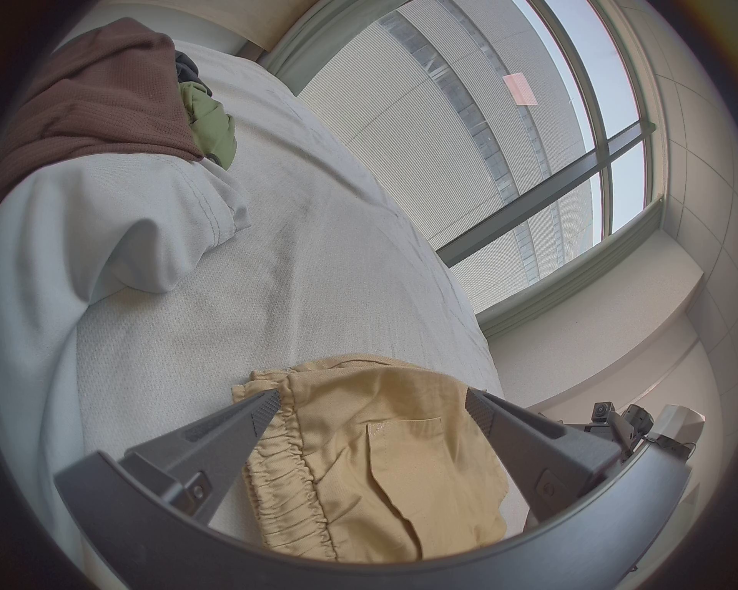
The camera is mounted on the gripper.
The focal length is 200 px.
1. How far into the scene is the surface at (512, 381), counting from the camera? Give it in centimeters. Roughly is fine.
150 cm
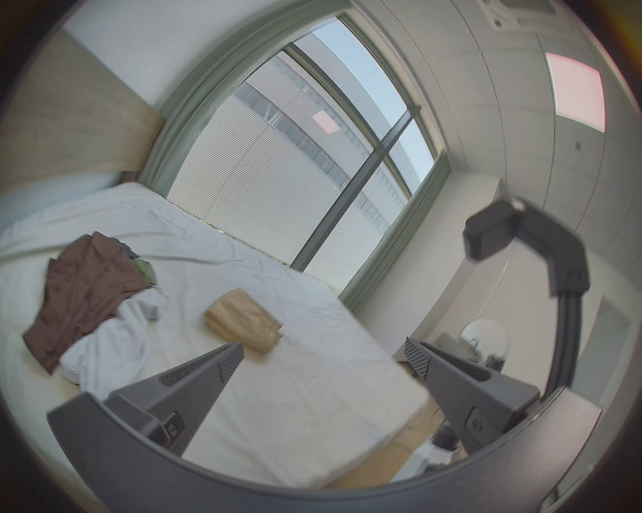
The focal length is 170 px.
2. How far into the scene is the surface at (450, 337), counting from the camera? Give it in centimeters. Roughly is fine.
191 cm
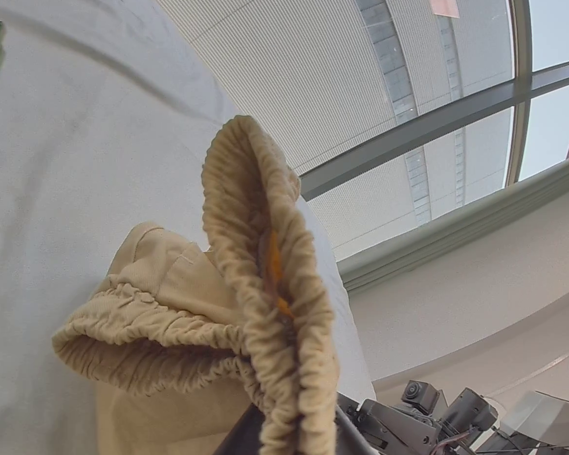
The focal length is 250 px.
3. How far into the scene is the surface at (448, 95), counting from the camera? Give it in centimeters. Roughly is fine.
126 cm
